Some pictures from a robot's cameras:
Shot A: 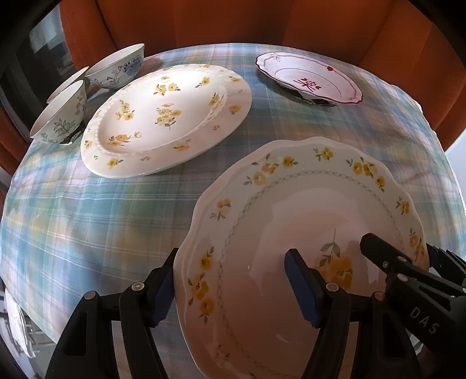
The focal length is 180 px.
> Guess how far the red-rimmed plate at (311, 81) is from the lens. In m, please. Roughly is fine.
0.23m.
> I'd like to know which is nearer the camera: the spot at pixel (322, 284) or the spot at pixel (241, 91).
The spot at pixel (322, 284).
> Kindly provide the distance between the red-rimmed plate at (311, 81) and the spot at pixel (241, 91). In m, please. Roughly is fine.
0.17m.
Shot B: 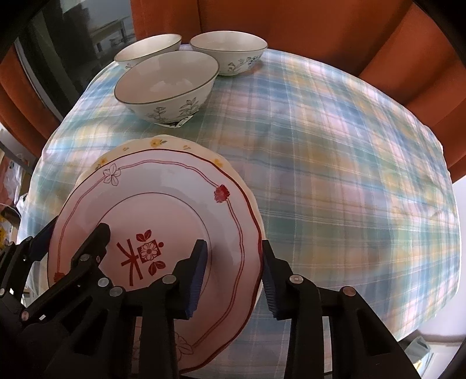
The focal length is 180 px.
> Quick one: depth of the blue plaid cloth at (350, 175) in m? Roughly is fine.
0.21m.
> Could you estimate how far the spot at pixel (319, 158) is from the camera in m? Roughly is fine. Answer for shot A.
0.13m.
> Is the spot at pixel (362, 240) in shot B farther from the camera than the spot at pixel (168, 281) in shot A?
Yes.
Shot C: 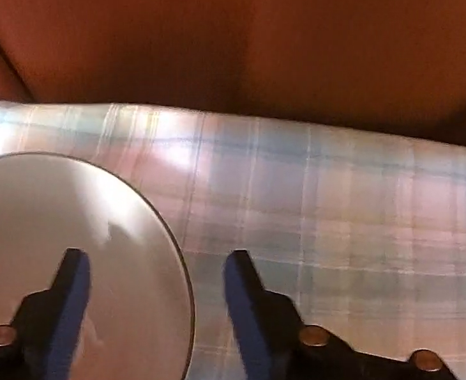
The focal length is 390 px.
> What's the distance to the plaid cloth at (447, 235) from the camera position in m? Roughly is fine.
0.21m.
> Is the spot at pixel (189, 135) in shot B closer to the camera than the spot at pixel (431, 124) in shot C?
Yes.
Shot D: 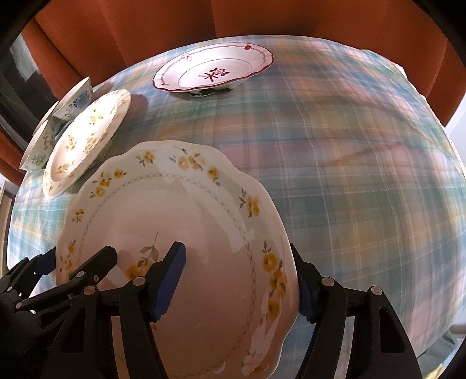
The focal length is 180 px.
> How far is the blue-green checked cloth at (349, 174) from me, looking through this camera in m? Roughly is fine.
0.14m.
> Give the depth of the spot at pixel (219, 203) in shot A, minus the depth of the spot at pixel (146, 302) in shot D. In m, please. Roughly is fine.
0.05m.
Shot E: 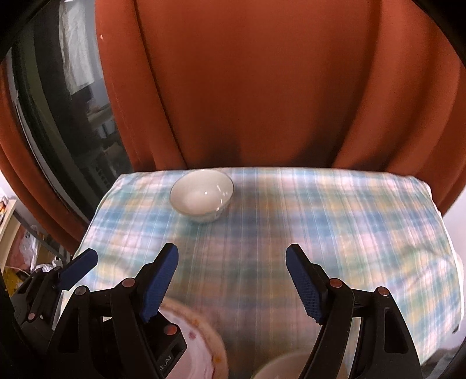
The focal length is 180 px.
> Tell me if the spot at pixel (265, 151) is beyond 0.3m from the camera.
Yes.
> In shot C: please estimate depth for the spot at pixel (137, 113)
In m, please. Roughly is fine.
0.23m.
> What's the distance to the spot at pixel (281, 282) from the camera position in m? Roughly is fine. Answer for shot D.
0.08m.
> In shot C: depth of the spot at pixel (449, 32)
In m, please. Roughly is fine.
0.18m.
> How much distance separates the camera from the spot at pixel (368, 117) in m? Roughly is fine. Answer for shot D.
0.16m.
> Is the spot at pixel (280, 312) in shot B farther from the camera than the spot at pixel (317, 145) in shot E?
No.
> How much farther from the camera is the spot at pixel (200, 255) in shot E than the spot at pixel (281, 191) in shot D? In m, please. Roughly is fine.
0.19m.
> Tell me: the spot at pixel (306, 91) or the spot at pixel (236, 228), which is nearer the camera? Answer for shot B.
The spot at pixel (236, 228).
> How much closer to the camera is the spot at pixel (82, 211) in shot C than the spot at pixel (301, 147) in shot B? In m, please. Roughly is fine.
0.08m.
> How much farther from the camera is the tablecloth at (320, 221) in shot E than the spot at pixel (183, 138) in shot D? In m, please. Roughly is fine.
0.18m.
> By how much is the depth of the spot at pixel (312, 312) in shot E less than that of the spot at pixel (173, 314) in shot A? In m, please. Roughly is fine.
0.04m.
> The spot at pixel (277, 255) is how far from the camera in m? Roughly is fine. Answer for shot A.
0.12m.
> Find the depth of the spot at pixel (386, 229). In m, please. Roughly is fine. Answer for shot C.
0.21m.
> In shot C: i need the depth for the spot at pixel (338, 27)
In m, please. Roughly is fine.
0.19m.
